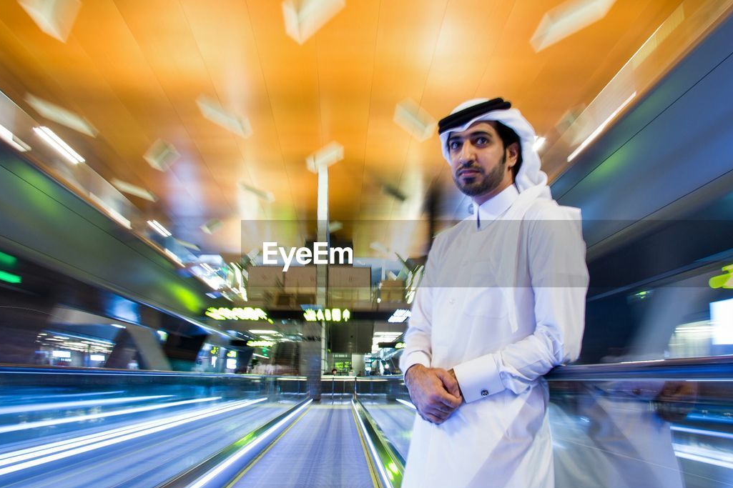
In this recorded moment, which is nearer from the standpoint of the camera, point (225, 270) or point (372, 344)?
point (225, 270)

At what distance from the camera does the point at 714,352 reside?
6482 mm

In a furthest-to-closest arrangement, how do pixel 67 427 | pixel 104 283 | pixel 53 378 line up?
1. pixel 104 283
2. pixel 67 427
3. pixel 53 378

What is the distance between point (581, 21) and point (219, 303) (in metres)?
21.2

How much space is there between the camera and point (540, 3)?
561 cm

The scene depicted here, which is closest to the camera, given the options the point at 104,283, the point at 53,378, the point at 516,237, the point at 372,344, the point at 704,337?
the point at 516,237

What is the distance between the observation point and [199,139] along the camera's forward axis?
29.6 ft

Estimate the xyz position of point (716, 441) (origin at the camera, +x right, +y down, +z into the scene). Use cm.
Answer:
(78, 44, 111)

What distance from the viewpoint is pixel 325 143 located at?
9.01m

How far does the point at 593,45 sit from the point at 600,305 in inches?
228

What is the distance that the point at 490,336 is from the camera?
130cm

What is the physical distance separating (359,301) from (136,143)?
49.9ft

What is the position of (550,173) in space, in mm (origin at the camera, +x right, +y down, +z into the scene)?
(3428, -1318, 9503)

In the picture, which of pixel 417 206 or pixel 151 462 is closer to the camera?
pixel 151 462

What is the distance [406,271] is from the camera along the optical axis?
20.6m

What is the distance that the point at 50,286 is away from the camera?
23.1 ft

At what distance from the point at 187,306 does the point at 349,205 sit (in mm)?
10626

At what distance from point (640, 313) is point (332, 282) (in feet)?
42.3

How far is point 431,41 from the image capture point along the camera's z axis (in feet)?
20.6

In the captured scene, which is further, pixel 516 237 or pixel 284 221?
pixel 284 221

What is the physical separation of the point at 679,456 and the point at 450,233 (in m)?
0.85

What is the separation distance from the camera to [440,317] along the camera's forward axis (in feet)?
4.69

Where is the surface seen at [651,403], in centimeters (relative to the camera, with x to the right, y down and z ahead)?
(67, 37, 118)
